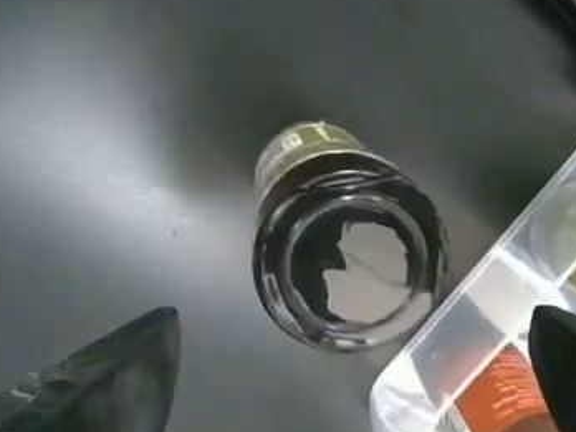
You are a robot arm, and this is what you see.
what depth is pixel x=288, y=151 at
[metres]
0.159
Work out whether pixel x=561, y=358 or pixel x=25, y=249 is the more distant one.
pixel x=25, y=249
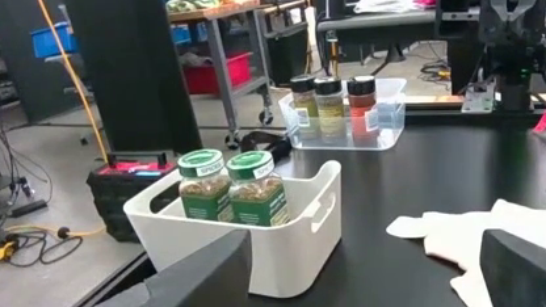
what depth is pixel x=213, y=101 at
[metres]
3.918
Work out whether pixel x=250, y=40 or pixel x=168, y=19 is the more distant one.
pixel x=250, y=40
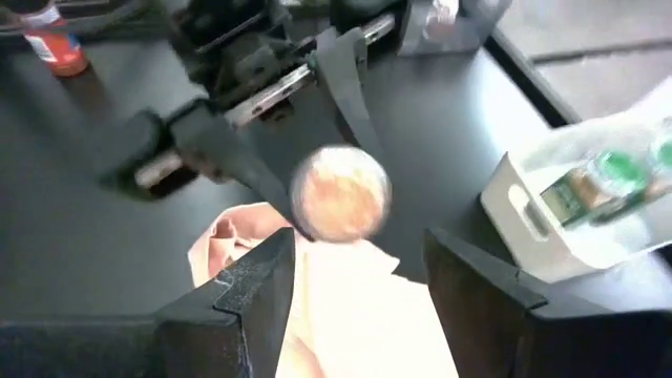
what depth is pixel x=251, y=26 at
[metres]
0.180
Work out whether pixel x=256, y=329 or pixel x=534, y=149 is the more distant one.
pixel x=534, y=149
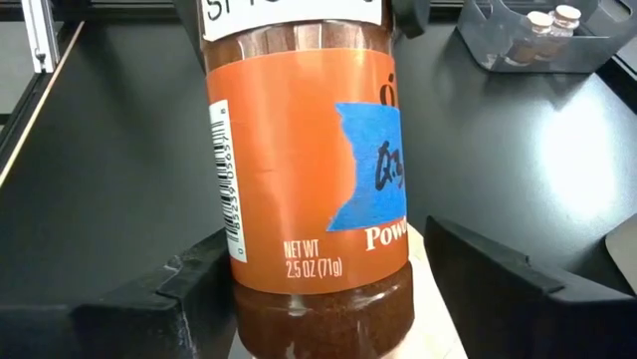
what depth is pixel x=106, y=52 at
[metres]
0.405
Work out whether pixel x=587, y=151 or pixel x=120, y=232 is the more distant one.
pixel x=587, y=151
